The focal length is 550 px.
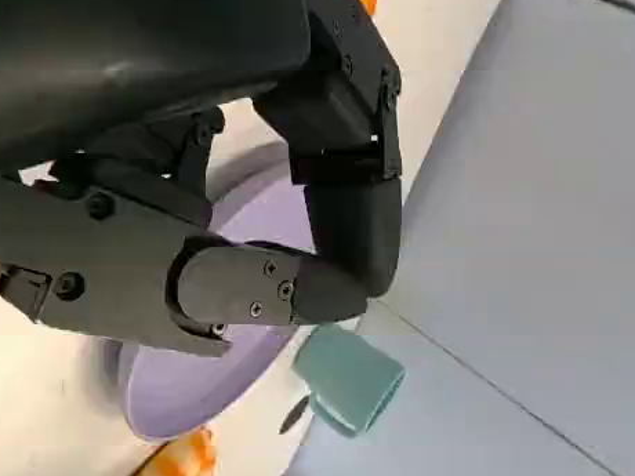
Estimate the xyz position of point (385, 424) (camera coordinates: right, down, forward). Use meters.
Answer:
(0.088, 0.242, 0.720)

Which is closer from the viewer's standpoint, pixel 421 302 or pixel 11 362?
pixel 11 362

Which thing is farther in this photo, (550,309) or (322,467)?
(322,467)

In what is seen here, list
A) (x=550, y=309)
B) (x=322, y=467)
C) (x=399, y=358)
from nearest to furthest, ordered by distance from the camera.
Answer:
(x=550, y=309) → (x=399, y=358) → (x=322, y=467)

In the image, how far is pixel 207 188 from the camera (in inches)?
10.52

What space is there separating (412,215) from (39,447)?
0.429m

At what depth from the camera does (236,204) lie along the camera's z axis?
0.260m

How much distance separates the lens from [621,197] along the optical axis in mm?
465

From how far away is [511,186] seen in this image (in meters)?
0.523

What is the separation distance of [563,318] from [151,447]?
0.387 meters

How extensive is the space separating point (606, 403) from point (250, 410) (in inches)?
13.45

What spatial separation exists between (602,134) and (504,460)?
0.374 m

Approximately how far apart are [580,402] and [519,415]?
7.0cm

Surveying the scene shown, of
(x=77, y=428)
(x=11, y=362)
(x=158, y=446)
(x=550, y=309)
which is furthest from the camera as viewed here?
(x=550, y=309)

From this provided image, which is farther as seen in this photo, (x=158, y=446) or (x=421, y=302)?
(x=421, y=302)

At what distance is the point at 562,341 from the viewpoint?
0.536m

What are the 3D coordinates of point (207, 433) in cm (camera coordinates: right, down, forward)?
(-8.7, 15.6, 44.0)

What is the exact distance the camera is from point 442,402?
0.652 metres

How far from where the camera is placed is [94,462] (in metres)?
0.336

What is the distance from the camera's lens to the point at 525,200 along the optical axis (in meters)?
0.519

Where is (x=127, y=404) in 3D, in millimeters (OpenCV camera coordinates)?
(-95, 84, 278)

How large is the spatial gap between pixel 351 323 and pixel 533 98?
34.0 centimetres

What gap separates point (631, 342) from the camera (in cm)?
49.5
